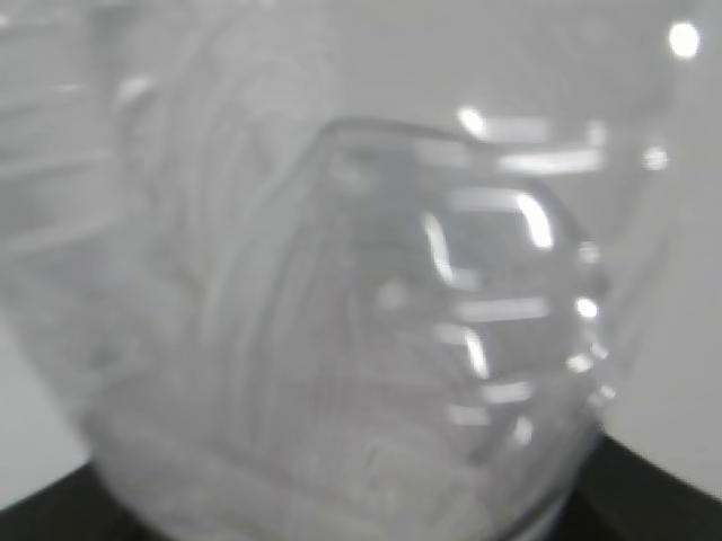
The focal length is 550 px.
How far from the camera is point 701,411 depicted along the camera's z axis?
0.211 metres

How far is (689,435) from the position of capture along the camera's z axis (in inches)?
8.21
